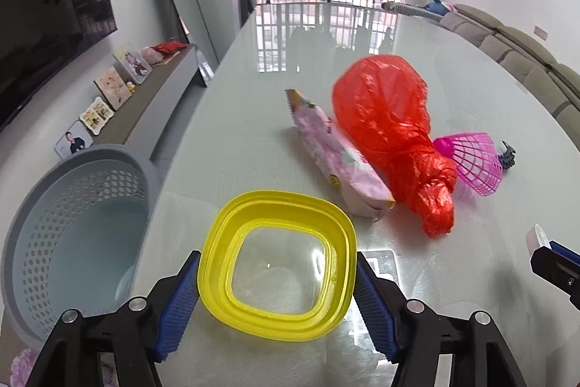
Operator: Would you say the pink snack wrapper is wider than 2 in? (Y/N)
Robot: N
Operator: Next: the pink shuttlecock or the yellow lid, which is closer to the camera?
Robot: yellow lid
